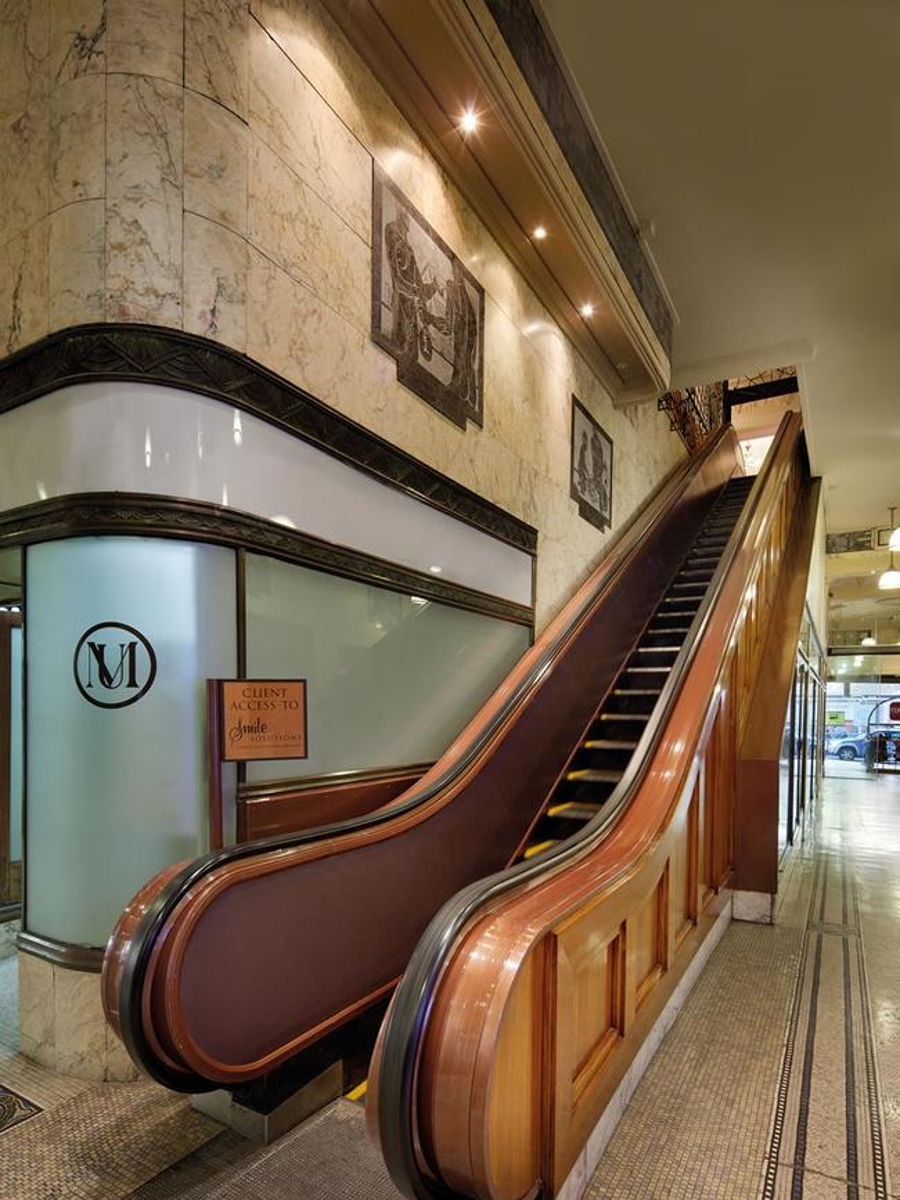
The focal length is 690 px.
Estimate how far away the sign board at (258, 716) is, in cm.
241.4
